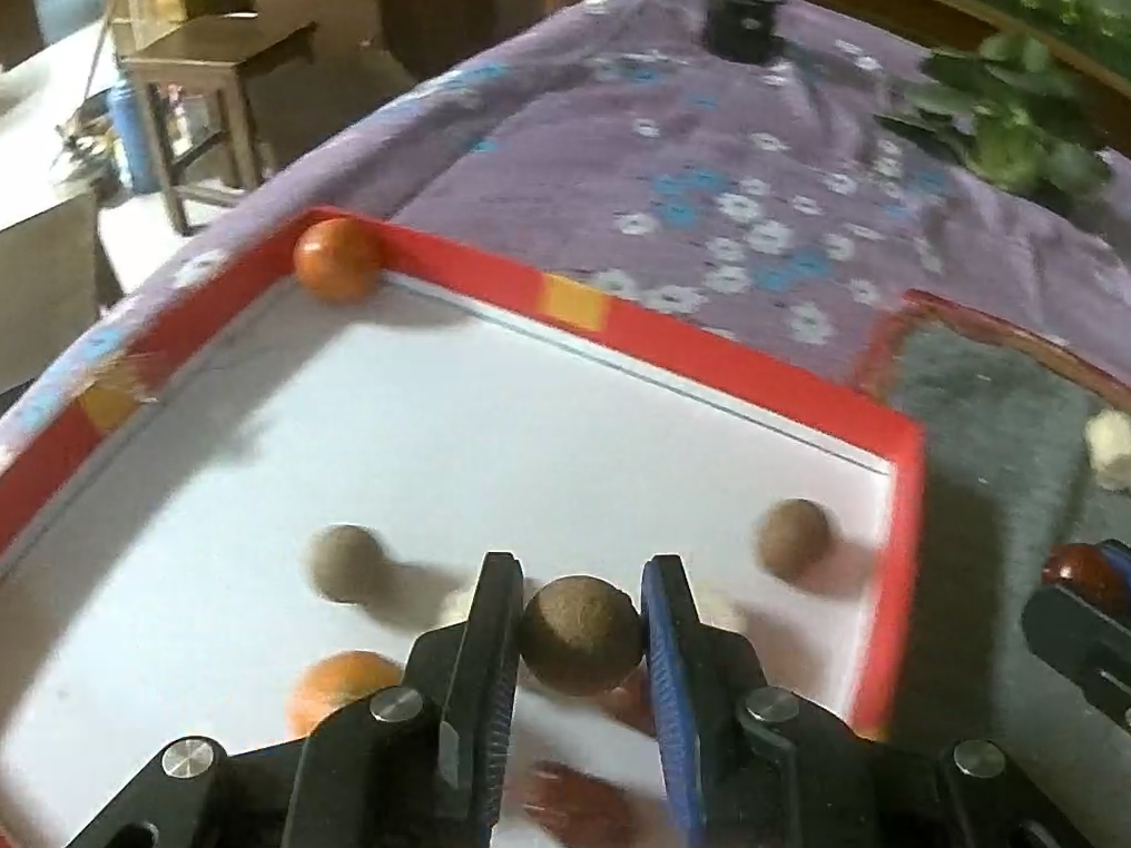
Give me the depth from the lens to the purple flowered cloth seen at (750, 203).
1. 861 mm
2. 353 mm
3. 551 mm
2.
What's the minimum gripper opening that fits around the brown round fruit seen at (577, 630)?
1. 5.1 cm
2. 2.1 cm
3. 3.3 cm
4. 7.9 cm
2.
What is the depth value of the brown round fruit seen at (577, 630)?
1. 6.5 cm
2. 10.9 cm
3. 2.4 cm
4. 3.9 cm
2.
